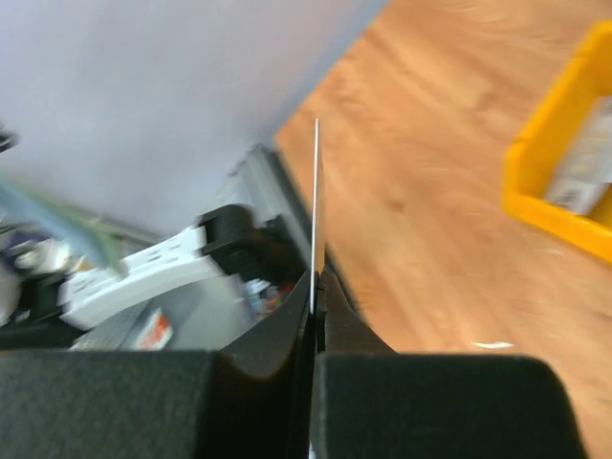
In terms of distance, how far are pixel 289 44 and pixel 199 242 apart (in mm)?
403

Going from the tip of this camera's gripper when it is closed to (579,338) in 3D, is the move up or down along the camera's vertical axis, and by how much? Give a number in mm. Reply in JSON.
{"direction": "down", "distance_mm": 75}

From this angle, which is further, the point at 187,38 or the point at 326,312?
the point at 187,38

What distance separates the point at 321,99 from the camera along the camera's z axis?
0.72 m

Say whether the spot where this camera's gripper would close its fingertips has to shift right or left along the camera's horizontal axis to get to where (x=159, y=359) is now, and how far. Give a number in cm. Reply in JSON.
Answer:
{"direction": "left", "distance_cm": 1.8}

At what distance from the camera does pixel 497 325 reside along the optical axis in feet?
1.26

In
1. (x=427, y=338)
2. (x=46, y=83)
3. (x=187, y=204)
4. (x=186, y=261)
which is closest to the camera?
(x=427, y=338)

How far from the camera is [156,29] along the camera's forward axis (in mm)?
641

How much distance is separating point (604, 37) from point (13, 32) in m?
0.71

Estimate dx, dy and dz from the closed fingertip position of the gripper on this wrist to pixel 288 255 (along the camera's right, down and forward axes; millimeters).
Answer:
(-30, 19, 440)

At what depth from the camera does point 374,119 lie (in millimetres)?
607

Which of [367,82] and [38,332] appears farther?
[367,82]

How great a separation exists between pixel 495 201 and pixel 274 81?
0.48 metres

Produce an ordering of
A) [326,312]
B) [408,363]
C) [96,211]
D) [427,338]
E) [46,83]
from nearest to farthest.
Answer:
1. [408,363]
2. [326,312]
3. [427,338]
4. [46,83]
5. [96,211]

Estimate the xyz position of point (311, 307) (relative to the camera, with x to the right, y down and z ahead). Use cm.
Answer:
(0.2, 2.0, 10.7)

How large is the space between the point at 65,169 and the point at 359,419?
831 millimetres

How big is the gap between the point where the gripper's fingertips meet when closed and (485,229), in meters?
0.33

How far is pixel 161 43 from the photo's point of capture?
2.156 ft

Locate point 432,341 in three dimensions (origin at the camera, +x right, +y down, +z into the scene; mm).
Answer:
(134, 119, 426)

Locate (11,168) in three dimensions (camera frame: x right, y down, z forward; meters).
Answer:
(-0.480, -0.100, 0.707)

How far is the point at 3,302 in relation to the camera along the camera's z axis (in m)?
0.51

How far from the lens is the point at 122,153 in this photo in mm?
755

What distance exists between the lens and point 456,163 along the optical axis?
0.48 metres

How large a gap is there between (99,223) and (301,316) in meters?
0.83

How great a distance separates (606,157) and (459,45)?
27.8cm

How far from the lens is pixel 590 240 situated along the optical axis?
0.32 m

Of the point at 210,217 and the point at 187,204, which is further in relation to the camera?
the point at 187,204
